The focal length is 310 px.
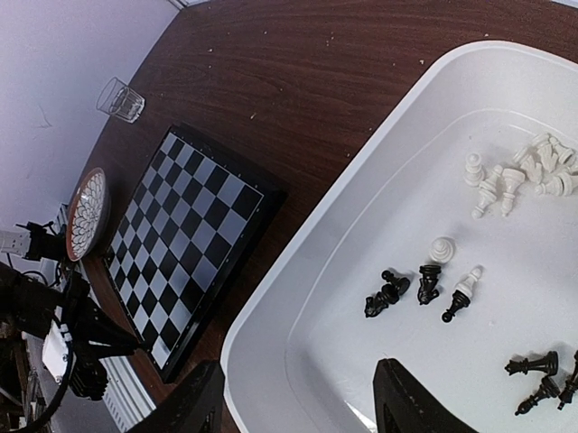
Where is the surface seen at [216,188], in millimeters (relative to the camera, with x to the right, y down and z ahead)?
(-93, -31, 360)

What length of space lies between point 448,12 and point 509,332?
349 mm

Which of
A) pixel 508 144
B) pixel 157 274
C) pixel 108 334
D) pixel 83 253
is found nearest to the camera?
pixel 508 144

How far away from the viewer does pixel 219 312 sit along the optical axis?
1.067 ft

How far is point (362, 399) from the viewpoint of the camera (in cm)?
22.0

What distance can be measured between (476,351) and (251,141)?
33.3cm

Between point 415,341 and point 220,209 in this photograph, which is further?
point 220,209

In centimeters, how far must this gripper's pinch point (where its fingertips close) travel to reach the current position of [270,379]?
15.9

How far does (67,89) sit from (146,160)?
454 millimetres

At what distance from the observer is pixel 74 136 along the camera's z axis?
2.334ft

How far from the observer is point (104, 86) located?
0.712 m

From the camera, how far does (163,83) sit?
58.9 centimetres

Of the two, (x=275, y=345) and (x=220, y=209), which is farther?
(x=220, y=209)

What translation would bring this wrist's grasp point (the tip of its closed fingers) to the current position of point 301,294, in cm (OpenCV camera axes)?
(0.4, 0.8, 14.2)

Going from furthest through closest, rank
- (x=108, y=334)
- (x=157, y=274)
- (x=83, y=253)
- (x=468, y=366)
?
1. (x=83, y=253)
2. (x=157, y=274)
3. (x=108, y=334)
4. (x=468, y=366)

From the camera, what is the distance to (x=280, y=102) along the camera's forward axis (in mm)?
371

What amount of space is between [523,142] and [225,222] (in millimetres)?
310

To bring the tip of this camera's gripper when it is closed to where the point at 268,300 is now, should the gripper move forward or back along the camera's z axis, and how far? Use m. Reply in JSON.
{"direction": "forward", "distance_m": 0.123}

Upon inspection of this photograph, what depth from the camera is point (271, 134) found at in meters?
0.362

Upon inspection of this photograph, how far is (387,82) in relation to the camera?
11.76 inches

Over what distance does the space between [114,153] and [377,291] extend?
0.648 meters

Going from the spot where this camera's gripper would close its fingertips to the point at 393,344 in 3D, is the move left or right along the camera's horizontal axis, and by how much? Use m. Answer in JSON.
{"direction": "right", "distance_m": 0.078}

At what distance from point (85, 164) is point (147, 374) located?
0.647 m

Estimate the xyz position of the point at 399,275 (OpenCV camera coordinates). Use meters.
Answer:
(0.087, 0.050, 0.238)

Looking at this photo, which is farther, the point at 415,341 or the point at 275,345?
the point at 275,345

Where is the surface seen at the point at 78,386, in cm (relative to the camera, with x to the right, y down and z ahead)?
(-17.3, 13.8, 17.6)

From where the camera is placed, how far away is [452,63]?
0.185 m
